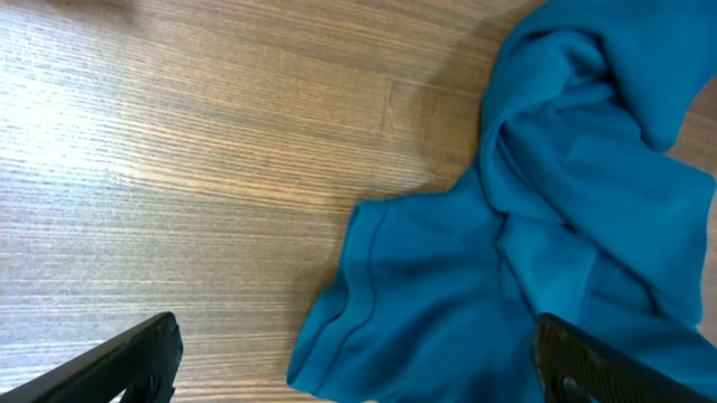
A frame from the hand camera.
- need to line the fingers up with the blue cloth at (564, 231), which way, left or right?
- Confirmed: right.
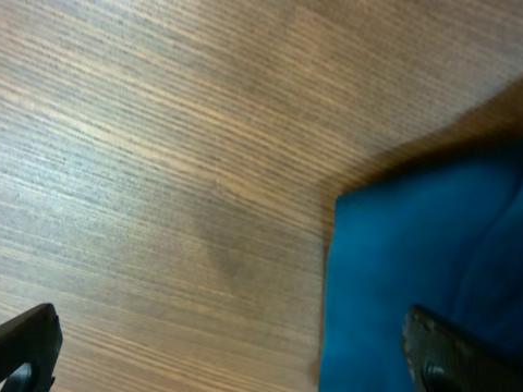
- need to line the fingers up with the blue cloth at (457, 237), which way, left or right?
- Confirmed: right.
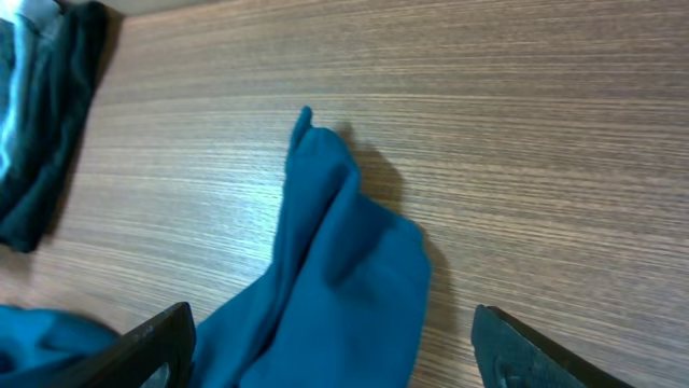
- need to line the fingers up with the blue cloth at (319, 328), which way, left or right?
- Confirmed: left.
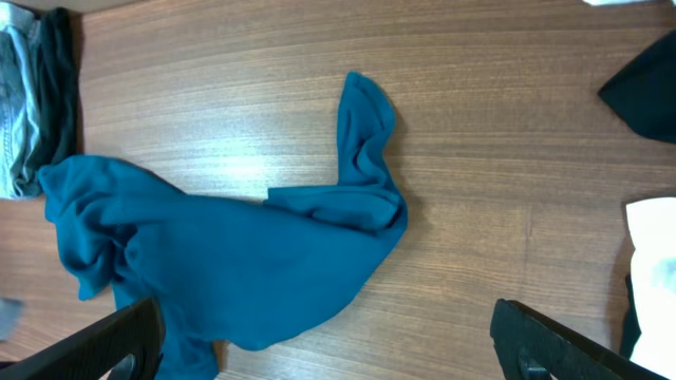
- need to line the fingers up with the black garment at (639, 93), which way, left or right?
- Confirmed: right.
